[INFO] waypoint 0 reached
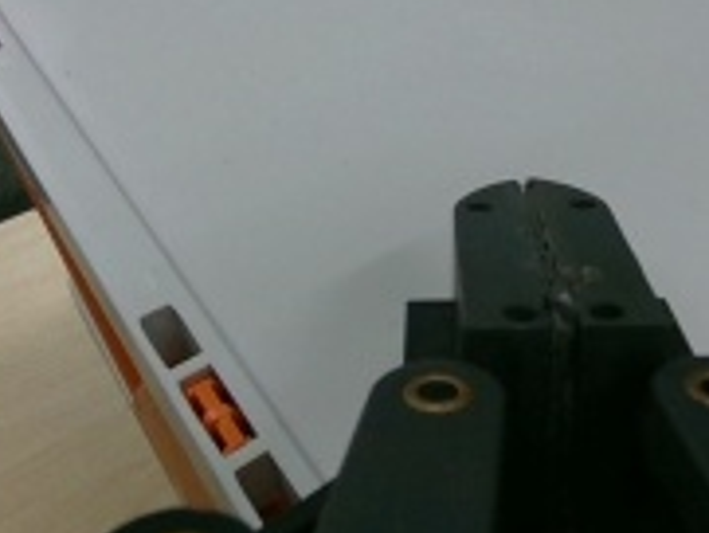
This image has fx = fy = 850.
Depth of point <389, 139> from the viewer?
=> 13.4 centimetres
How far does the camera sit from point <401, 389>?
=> 7.1 centimetres
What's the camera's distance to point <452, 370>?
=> 7.3 centimetres
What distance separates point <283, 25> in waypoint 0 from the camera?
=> 16.6 centimetres
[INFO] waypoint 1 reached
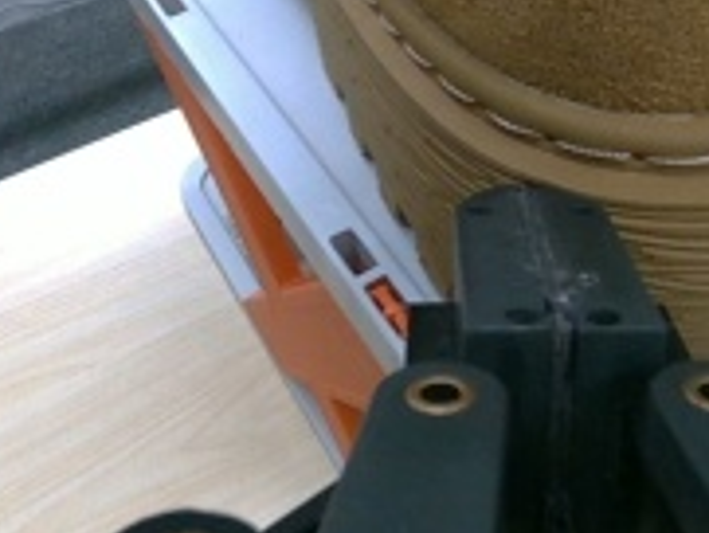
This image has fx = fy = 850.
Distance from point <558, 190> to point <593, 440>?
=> 3.1 centimetres
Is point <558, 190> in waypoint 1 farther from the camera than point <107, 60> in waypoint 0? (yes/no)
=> no
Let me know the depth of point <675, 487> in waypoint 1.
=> 6.5 centimetres
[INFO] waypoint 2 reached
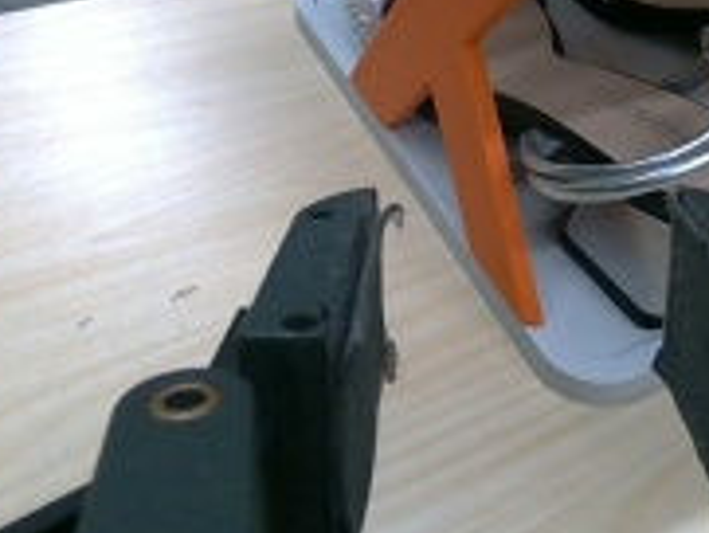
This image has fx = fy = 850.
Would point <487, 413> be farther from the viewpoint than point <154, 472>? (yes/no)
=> yes
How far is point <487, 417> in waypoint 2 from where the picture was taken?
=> 25.9 centimetres
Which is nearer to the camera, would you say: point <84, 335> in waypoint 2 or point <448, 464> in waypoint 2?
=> point <448, 464> in waypoint 2
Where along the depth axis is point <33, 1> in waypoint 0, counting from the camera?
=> 17.3 centimetres
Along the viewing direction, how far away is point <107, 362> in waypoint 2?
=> 28.4 centimetres
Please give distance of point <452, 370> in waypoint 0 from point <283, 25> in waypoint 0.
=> 11.1 centimetres
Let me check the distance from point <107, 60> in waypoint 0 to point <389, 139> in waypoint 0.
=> 5.7 centimetres
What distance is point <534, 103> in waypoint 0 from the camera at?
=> 14.1 centimetres
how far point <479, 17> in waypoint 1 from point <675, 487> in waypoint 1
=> 6.9 centimetres
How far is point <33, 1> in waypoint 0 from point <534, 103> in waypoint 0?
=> 10.3 centimetres
